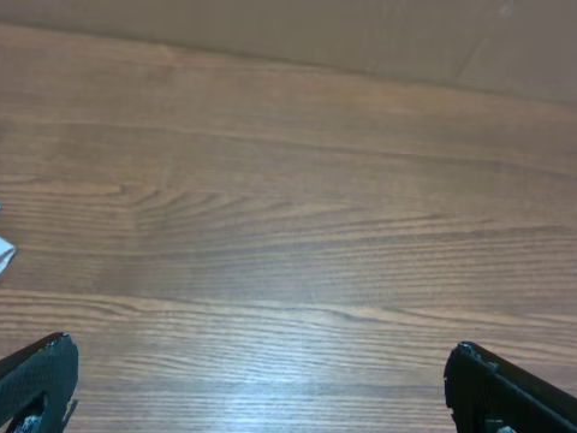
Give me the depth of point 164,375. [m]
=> It's roughly 0.314 m from the lens.
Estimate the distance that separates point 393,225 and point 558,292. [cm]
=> That's roughly 19.8 cm.
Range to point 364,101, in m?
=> Approximately 0.568 m.
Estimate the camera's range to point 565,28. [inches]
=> Its depth is about 22.1 in.
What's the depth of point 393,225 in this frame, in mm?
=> 455 mm from the camera.
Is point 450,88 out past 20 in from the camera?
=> yes
